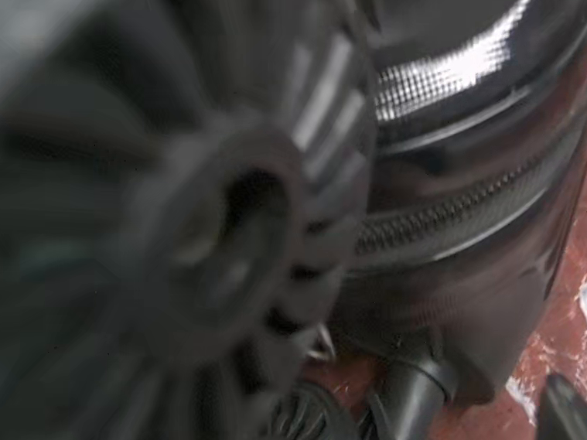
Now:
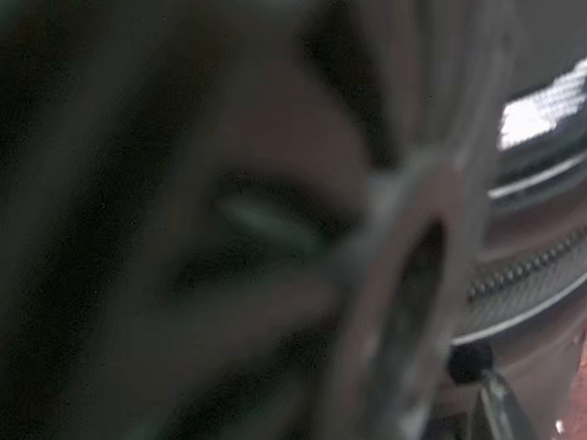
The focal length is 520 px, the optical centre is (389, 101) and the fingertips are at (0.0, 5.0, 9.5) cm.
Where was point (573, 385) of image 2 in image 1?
[551, 274]
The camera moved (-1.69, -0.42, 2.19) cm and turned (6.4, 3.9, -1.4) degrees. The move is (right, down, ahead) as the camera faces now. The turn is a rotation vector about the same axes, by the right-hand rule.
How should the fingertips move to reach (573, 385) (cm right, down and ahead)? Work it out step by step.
Match in image 1: (551, 274)
Lens distortion: small
Corrected for the turn = (551, 274) rotated by (-6.4, -3.9, 1.4) degrees = (514, 341)
Shift in x = 514 - 573 = -59 px
Pixels from centre = 514 - 389 = 125 px
Depth = (focal length * move right - pixels from centre * move ahead) / shift = (520 * (-1.69) - 125 * 2.19) / (-59) = (-878.8 - 273.75) / (-59) = -1152.55 / (-59) = 19.5 cm
Right of the camera ~ 6.9 cm
Down from the camera ~ 10.0 cm
From the fingertips = (right, down, depth) - fingertips = (6.9, 10.0, 19.5) - (0.0, 5.0, 9.5) = (6.9, 5.0, 10.0) cm
Between the fingers? no
